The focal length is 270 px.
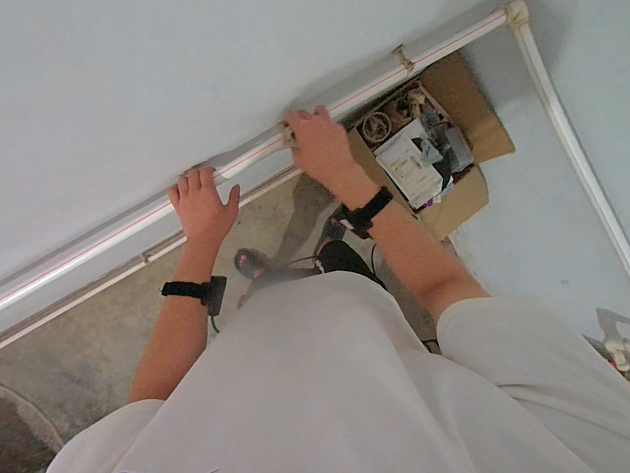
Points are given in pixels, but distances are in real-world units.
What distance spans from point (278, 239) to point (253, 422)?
1.231 meters

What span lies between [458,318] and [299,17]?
600mm

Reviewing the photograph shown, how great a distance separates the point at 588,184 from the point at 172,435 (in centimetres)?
86.3

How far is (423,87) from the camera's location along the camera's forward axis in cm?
84.7

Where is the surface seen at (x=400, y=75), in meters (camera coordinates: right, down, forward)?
(0.161, -0.303, 0.516)

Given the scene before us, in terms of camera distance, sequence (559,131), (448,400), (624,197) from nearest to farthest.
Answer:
(448,400)
(559,131)
(624,197)

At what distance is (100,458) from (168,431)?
2.45 inches

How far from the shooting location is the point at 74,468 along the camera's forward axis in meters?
0.262

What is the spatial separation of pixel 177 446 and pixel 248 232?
4.014 feet

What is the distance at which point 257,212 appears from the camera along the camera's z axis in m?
1.429

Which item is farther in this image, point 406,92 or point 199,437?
point 406,92

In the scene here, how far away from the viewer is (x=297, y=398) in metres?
0.276

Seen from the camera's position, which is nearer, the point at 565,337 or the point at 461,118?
the point at 565,337

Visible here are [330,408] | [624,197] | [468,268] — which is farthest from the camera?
[468,268]

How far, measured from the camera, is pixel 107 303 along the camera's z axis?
140.4 centimetres

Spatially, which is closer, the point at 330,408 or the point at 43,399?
the point at 330,408

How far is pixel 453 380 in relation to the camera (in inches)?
8.90

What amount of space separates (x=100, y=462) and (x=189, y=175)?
1.308 feet

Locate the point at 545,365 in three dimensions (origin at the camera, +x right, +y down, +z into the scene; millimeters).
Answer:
(184, 103, 218)

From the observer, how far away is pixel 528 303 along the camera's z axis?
1.026 metres

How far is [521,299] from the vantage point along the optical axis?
3.456 feet

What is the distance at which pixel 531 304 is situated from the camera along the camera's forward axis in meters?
1.010

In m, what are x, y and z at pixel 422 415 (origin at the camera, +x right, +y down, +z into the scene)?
(0.081, 0.134, 0.205)
